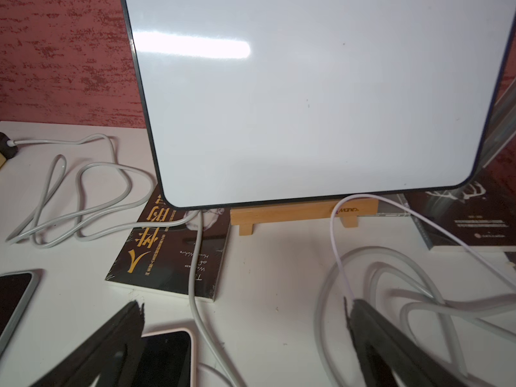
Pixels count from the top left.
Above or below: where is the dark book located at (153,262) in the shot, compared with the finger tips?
The dark book located at (153,262) appears above the finger tips in the shot.
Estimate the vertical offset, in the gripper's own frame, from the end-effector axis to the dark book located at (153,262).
The gripper's vertical error to the dark book located at (153,262), expressed in its own frame, is 4.9 inches down.
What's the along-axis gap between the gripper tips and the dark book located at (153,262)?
Approximately 6.1 inches.
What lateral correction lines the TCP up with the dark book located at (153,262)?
Roughly 4.8 inches left for the dark book located at (153,262).
